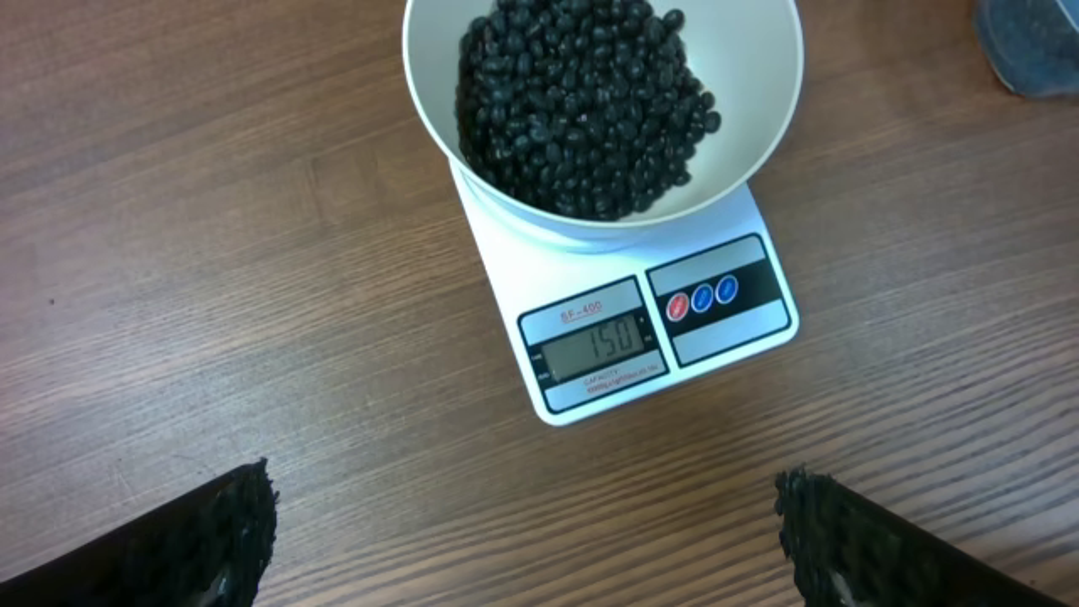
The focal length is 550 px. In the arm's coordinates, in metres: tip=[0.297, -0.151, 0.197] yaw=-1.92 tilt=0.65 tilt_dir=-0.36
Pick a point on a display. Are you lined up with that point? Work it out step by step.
Display: pixel (582, 353)
Going straight down, the gripper lands at: (536, 441)
Offset right in the picture ≈ 0.024 m
Offset up in the picture ≈ 0.046 m
Picture right, in the arm's axes = (cos(yaw), sin(yaw)) = (cos(-1.92), sin(-1.92)) = (-0.342, -0.940)
Picture up, in the arm's axes = (-sin(yaw), cos(yaw)) = (0.940, -0.342)
Move = offset right · picture right + offset up · picture up = 0.024 · (-0.342, -0.940) + 0.046 · (0.940, -0.342) = (0.035, -0.038) m
Target = tip + move = (0.297, -0.151) + (0.035, -0.038) = (0.332, -0.189) m
Length of the move = √(0.035² + (-0.038)²) = 0.052 m
Lined up (within 0.02 m)? 0.052 ≥ 0.02, so no
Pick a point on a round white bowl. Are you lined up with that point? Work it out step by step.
Round white bowl: pixel (744, 32)
Going straight down, the gripper lands at: (536, 441)
Offset right in the picture ≈ 0.097 m
Offset up in the picture ≈ 0.194 m
Picture right, in the arm's axes = (cos(yaw), sin(yaw)) = (cos(-1.92), sin(-1.92)) = (-0.342, -0.940)
Picture up, in the arm's axes = (-sin(yaw), cos(yaw)) = (0.940, -0.342)
Move = offset right · picture right + offset up · picture up = 0.097 · (-0.342, -0.940) + 0.194 · (0.940, -0.342) = (0.149, -0.158) m
Target = tip + move = (0.297, -0.151) + (0.149, -0.158) = (0.446, -0.309) m
Length of the move = √(0.149² + (-0.158)²) = 0.217 m
Lined up (within 0.02 m)? 0.217 ≥ 0.02, so no
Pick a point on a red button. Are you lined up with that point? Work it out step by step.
Red button: pixel (680, 302)
Going straight down, the gripper lands at: (536, 441)
Offset right in the picture ≈ 0.076 m
Offset up in the picture ≈ 0.074 m
Picture right, in the arm's axes = (cos(yaw), sin(yaw)) = (cos(-1.92), sin(-1.92)) = (-0.342, -0.940)
Picture up, in the arm's axes = (-sin(yaw), cos(yaw)) = (0.940, -0.342)
Move = offset right · picture right + offset up · picture up = 0.076 · (-0.342, -0.940) + 0.074 · (0.940, -0.342) = (0.044, -0.097) m
Target = tip + move = (0.297, -0.151) + (0.044, -0.097) = (0.341, -0.248) m
Length of the move = √(0.044² + (-0.097)²) = 0.107 m
Lined up (within 0.02 m)? 0.107 ≥ 0.02, so no
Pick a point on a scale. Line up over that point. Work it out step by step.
Scale: pixel (638, 312)
Going straight down, the gripper lands at: (536, 441)
Offset right in the picture ≈ 0.053 m
Offset up in the picture ≈ 0.068 m
Picture right, in the arm's axes = (cos(yaw), sin(yaw)) = (cos(-1.92), sin(-1.92)) = (-0.342, -0.940)
Picture up, in the arm's axes = (-sin(yaw), cos(yaw)) = (0.940, -0.342)
Move = offset right · picture right + offset up · picture up = 0.053 · (-0.342, -0.940) + 0.068 · (0.940, -0.342) = (0.046, -0.073) m
Target = tip + move = (0.297, -0.151) + (0.046, -0.073) = (0.343, -0.224) m
Length of the move = √(0.046² + (-0.073)²) = 0.086 m
Lined up already (within 0.02 m)? 0.086 ≥ 0.02, so no
